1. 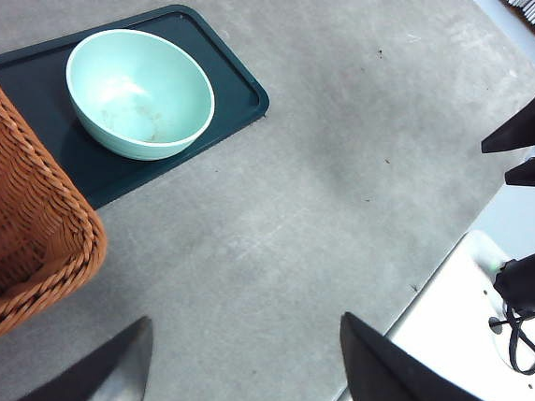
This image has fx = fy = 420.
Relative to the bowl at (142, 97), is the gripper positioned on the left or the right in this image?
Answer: Right.
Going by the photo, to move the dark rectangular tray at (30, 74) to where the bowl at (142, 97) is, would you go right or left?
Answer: Right.
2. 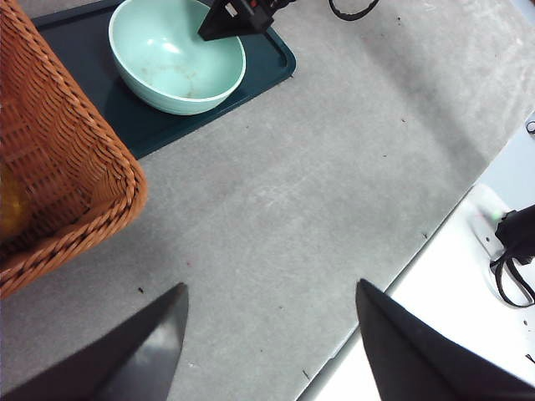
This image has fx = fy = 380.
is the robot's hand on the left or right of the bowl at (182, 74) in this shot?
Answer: Right.
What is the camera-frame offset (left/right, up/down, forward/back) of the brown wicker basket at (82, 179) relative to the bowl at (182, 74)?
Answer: 56 mm left; 115 mm down; 98 mm back.
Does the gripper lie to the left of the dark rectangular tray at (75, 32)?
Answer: Nope.
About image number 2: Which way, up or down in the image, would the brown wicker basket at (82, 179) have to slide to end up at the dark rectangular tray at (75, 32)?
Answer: Up.
